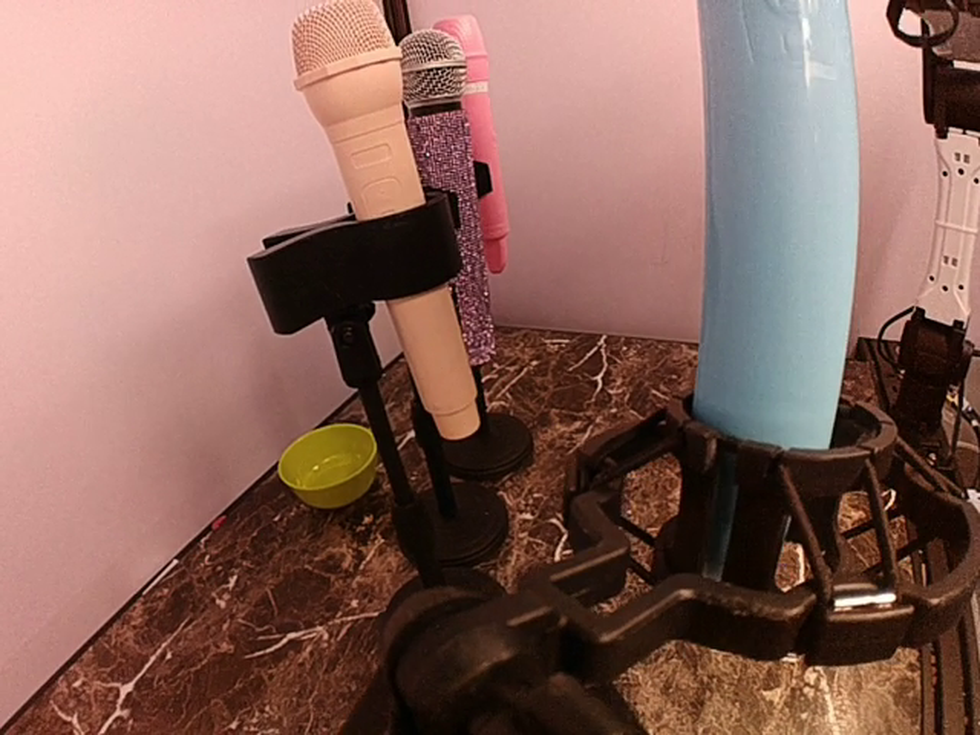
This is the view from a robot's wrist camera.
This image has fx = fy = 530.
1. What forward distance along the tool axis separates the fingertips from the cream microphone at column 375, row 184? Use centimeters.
17.1 centimetres.
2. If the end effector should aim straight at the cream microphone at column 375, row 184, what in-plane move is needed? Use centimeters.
4.8 centimetres to the left; 7.2 centimetres up.
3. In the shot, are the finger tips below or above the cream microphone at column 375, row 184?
Below.
